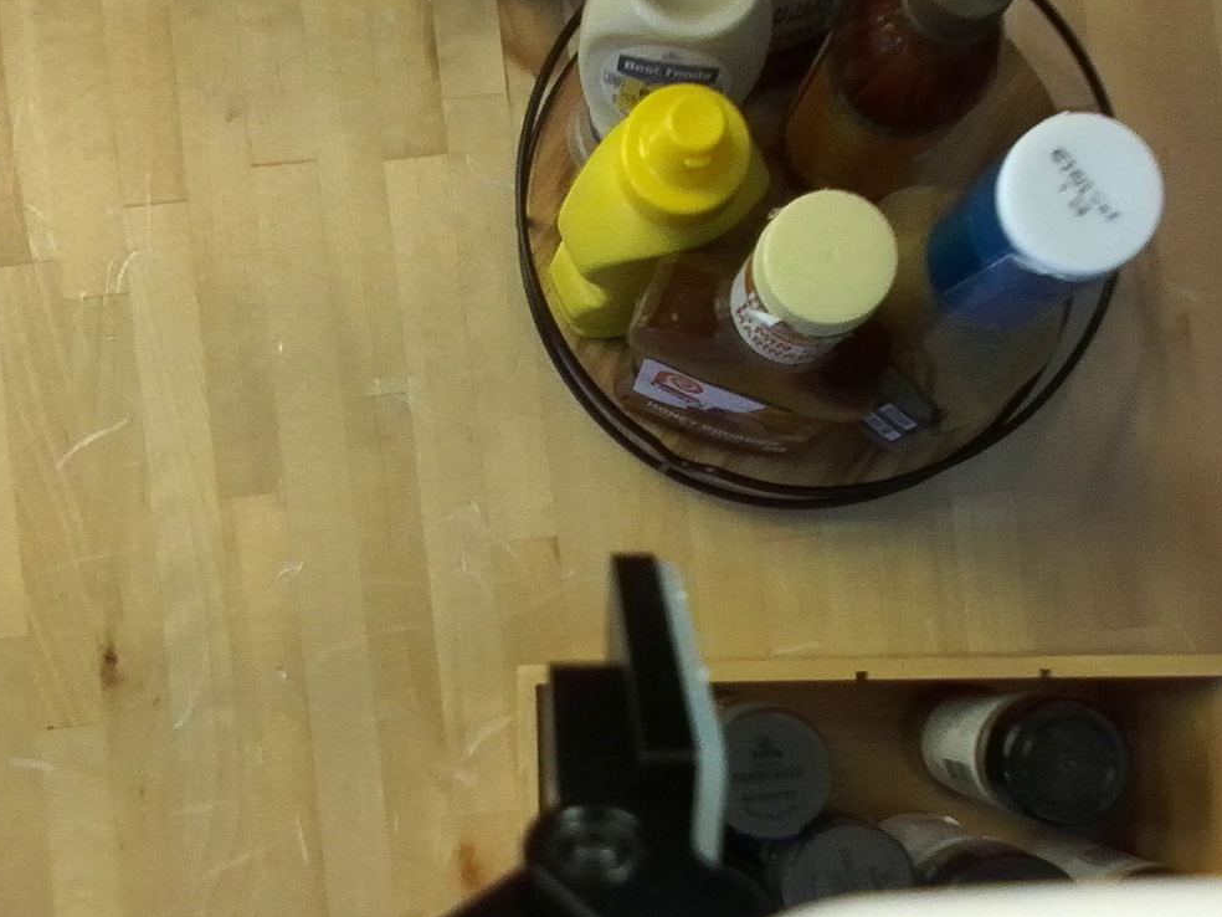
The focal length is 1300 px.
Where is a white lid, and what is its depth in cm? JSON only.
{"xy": [1082, 170], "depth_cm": 32.0}
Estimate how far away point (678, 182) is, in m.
0.391
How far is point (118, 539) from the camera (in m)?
0.549
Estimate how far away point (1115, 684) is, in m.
0.503
